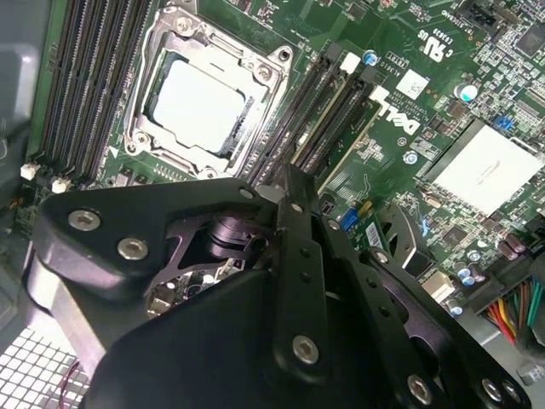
* **range to the socket at (204,102):** 18.6 centimetres
* **distance to the point at (22,140) minus distance to the point at (343,53):** 5.6 centimetres
* **nearer of the point at (344,303) and the point at (346,387):** the point at (346,387)
* **distance the socket at (204,102) to the point at (69,137):** 9.2 centimetres
* **3D dist the point at (239,369) to the point at (343,53):** 14.5 centimetres
* **direct distance the point at (346,387)–the point at (344,303):** 3.0 centimetres
